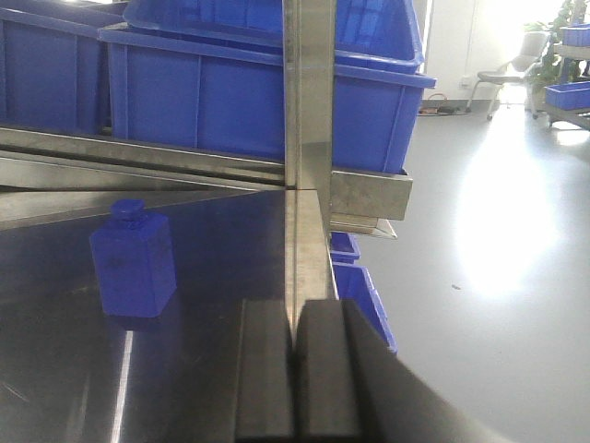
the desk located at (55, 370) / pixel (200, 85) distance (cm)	43.9
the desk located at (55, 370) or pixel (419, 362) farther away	pixel (419, 362)
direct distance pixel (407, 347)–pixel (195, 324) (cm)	129.7
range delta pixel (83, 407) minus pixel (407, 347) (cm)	-123.3
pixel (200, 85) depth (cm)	64.5
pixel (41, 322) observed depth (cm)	35.5
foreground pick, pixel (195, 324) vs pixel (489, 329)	pixel (195, 324)
